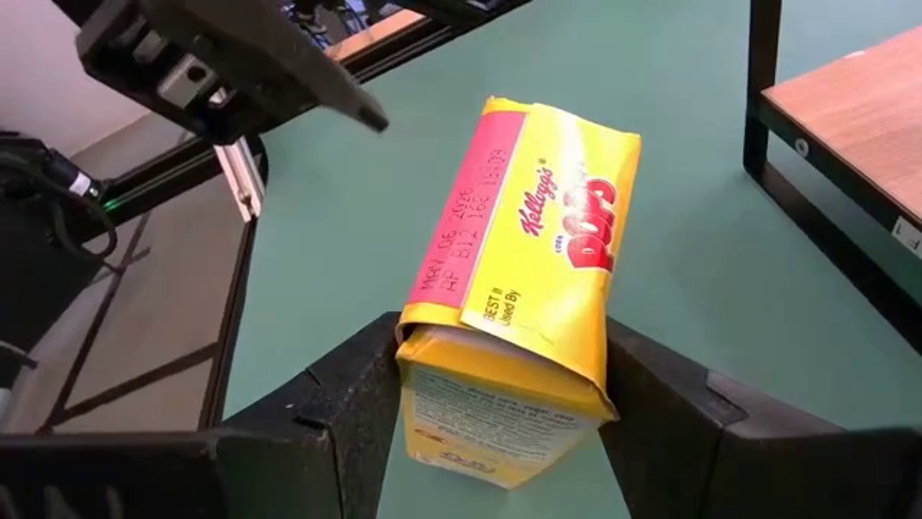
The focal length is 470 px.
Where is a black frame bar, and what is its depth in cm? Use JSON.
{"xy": [895, 303], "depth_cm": 16.3}
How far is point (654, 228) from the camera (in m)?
0.22
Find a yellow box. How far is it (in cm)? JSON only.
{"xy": [500, 329], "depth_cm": 7.8}
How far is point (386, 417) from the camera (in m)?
0.09
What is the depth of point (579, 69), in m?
0.32
